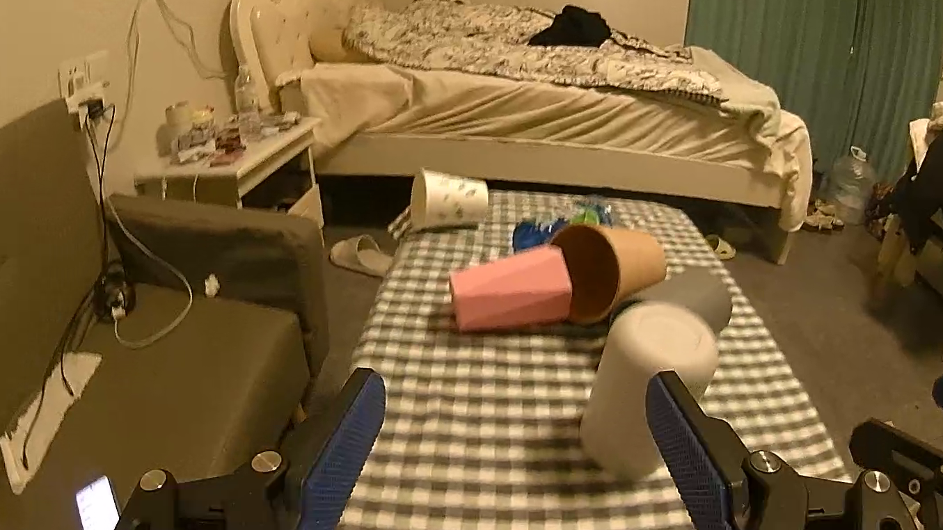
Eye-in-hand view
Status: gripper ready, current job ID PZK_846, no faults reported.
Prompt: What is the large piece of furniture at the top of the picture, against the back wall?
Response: It is a bed with a patterned cover on it.

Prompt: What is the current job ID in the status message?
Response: The current job ID is PZK_846.

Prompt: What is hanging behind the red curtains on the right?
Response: The curtains on the right are green, not red, and nothing can be seen behind them.

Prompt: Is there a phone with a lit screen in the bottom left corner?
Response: Yes, a phone with a lit screen is lying there.

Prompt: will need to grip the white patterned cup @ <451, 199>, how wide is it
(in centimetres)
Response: 6.0 centimeters

